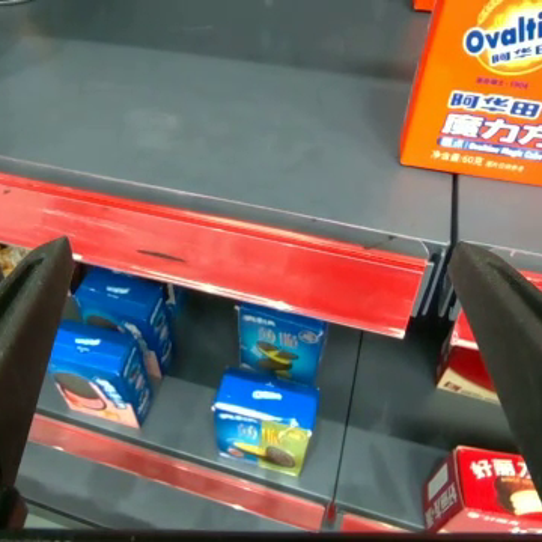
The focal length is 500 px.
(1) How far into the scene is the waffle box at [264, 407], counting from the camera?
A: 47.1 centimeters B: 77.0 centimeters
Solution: A
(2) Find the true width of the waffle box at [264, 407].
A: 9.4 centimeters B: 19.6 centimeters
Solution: A
